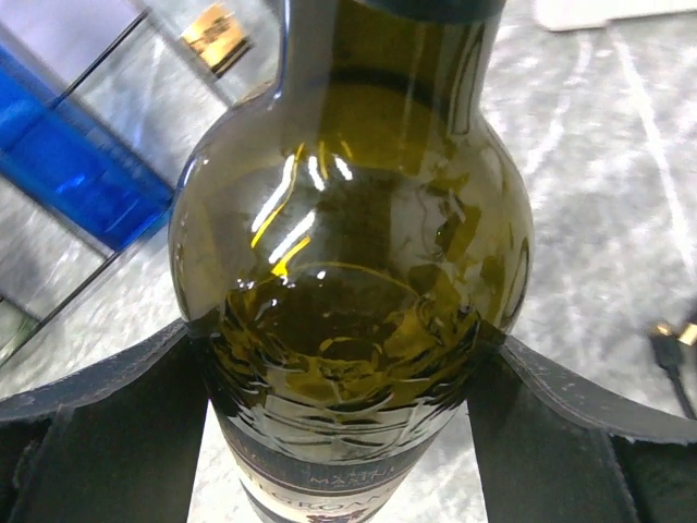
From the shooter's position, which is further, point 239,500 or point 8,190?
point 8,190

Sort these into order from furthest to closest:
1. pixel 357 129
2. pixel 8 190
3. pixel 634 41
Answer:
pixel 8 190, pixel 634 41, pixel 357 129

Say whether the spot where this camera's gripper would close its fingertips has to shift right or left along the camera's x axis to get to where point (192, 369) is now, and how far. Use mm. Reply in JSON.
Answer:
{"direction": "left", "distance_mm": 37}

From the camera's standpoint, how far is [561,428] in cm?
7.2

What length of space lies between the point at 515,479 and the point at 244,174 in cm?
7.9

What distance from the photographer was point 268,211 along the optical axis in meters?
0.07

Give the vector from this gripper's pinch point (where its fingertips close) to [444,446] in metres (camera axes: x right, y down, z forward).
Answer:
(0.065, 0.104, 0.160)

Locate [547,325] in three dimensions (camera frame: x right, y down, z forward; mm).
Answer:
(131, 42, 305)

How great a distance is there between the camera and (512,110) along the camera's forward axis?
0.34 m

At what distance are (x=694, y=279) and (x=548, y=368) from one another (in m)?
0.26

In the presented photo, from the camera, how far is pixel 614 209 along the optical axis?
1.004 ft

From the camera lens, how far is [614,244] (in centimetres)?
30.2

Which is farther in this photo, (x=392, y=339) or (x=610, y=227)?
(x=610, y=227)

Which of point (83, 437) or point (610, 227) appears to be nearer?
point (83, 437)

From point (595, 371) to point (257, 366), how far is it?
0.27m

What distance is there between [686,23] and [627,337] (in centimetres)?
22.3

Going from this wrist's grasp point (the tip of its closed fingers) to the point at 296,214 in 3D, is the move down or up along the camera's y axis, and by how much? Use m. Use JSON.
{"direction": "up", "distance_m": 0.025}

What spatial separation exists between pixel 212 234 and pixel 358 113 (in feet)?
0.10

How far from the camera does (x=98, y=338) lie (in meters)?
0.42

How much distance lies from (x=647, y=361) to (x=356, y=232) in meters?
0.29

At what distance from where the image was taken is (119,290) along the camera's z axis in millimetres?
425

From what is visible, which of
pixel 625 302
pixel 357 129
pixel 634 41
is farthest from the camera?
pixel 634 41

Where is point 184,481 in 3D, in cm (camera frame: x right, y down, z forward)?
(-3.9, 5.2, 11.1)

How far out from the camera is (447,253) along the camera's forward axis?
0.08 metres

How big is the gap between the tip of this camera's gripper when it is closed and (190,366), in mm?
52

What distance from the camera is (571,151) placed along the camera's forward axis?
323 mm

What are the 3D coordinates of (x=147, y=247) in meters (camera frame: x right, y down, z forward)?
(-0.179, -0.012, 0.425)
